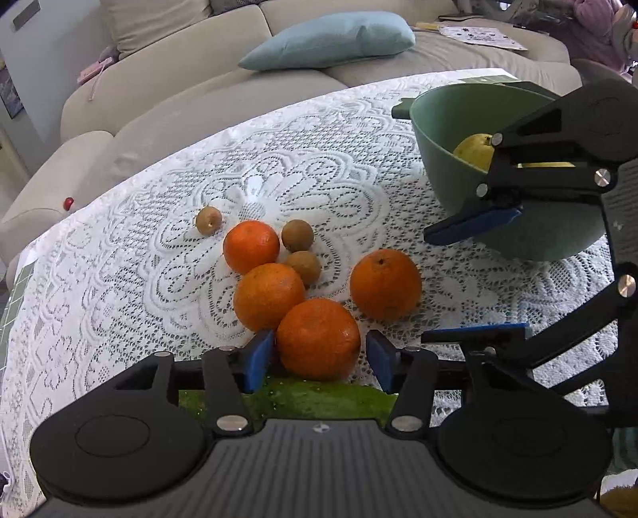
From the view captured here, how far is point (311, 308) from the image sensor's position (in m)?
0.159

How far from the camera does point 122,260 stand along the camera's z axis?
0.290 meters

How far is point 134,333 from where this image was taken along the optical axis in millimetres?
220

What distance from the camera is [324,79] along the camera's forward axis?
1.954ft

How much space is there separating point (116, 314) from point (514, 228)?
13.23 inches

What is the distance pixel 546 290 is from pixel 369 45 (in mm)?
676

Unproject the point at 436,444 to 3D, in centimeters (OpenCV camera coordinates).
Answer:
(2.3, 3.6, 4.9)

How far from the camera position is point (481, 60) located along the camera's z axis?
0.583 m

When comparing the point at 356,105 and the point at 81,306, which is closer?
the point at 81,306

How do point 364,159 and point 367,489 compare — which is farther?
point 364,159

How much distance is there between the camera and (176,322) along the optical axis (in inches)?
8.60

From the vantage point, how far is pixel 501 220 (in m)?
0.120

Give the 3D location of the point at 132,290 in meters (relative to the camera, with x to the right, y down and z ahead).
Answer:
(-0.189, 0.025, 0.256)

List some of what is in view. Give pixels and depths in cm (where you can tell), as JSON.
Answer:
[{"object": "lace tablecloth", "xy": [120, 279]}, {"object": "green bowl", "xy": [446, 159], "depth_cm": 15.6}]

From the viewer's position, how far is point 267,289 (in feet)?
0.574

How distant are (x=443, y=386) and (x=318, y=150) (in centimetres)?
31.2

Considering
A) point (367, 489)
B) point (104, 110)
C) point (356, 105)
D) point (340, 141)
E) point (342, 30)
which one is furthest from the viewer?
point (104, 110)

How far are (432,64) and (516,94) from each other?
475 mm
